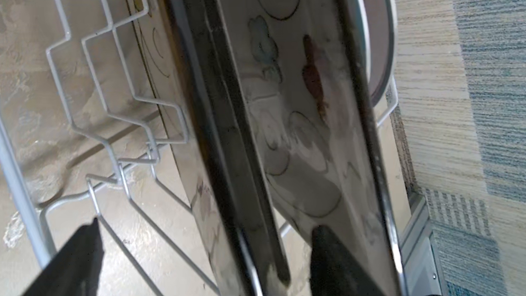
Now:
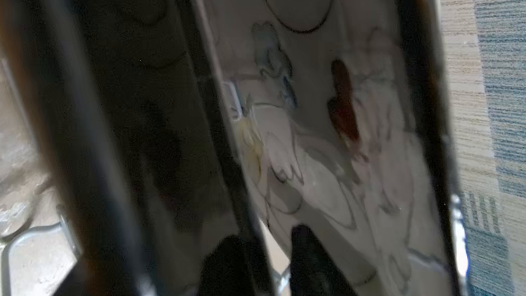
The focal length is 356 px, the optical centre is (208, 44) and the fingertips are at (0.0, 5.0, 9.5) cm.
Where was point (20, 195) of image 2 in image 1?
[54, 168]
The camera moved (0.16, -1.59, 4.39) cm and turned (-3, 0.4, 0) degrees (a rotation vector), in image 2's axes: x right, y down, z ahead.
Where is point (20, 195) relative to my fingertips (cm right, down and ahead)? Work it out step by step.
Match in image 1: (54, 168)
Lens distortion: small
With the camera's turn undone = (54, 168) rotated by (3, -0.4, 0) degrees = (54, 148)
Disparity in y = 148 - 195 = -47 px
Pixels from centre = 148 - 44 = 104 px
Depth = (focal length * move down - pixels from centre * move ahead) / disparity = (356 * (-1.59) - 104 * 4.39) / (-47) = (-566.04 - 456.56) / (-47) = -1022.6 / (-47) = 21.8 cm
Right of the camera: about -11.6 cm
Down from the camera: about 8.6 cm
Offset = (right, down, depth) - fingertips = (-11.6, 8.6, 21.8) - (0.0, 5.0, 9.5) = (-11.6, 3.6, 12.3) cm
Would the fingertips close on that exact spot? no
